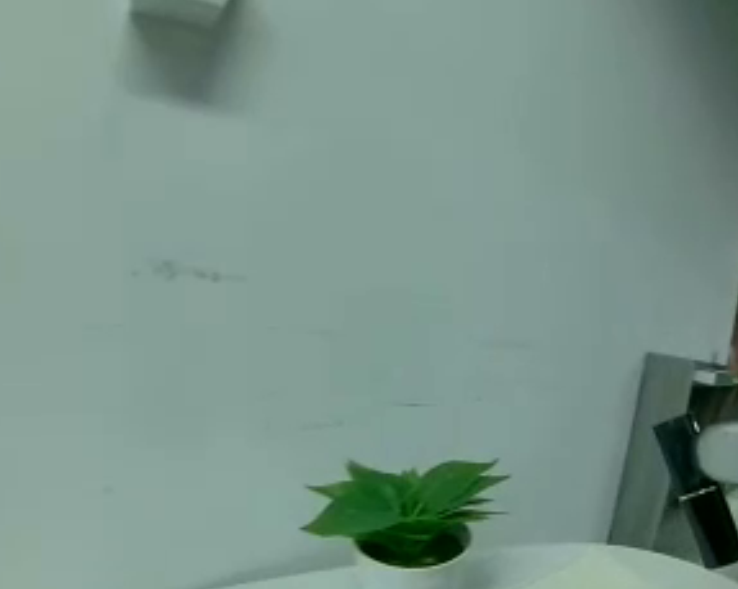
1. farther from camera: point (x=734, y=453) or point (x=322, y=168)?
Point (x=322, y=168).
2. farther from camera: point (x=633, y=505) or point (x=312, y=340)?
Point (x=633, y=505).
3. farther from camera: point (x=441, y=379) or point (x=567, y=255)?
Point (x=567, y=255).
